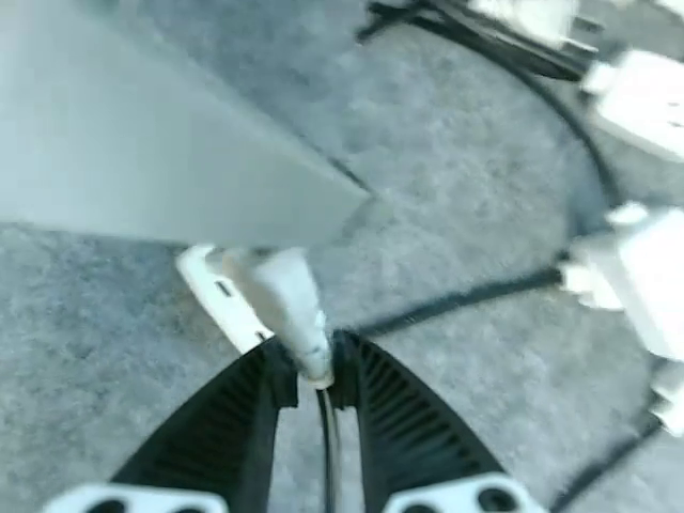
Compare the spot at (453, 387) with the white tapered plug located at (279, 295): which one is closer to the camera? the white tapered plug located at (279, 295)
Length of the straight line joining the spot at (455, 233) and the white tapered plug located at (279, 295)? 0.116m
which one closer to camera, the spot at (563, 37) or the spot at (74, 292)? the spot at (74, 292)
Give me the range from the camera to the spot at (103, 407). 0.177m
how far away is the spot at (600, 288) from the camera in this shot 0.183m
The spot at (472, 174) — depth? 0.204m
